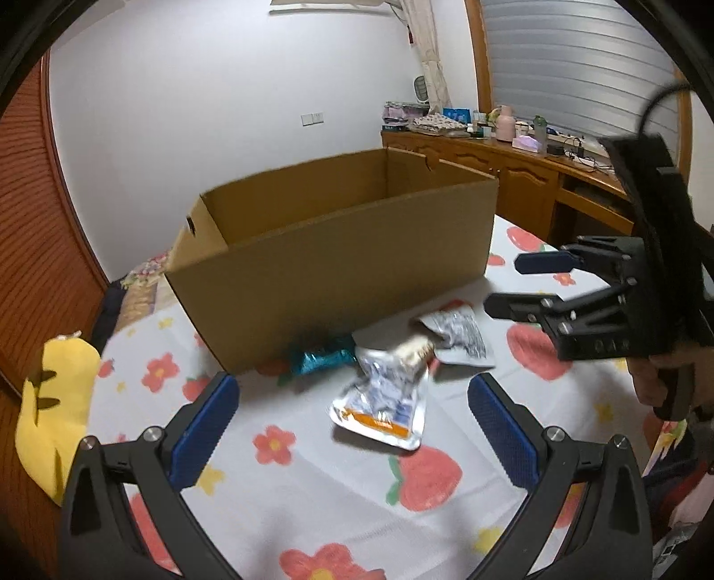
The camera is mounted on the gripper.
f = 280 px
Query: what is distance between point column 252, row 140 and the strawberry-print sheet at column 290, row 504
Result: 2053 millimetres
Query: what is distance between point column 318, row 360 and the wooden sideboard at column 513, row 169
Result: 1453 millimetres
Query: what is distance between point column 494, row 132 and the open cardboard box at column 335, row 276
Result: 1821 millimetres
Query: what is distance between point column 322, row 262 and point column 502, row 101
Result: 2024 millimetres
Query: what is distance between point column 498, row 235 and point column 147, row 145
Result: 2057 millimetres
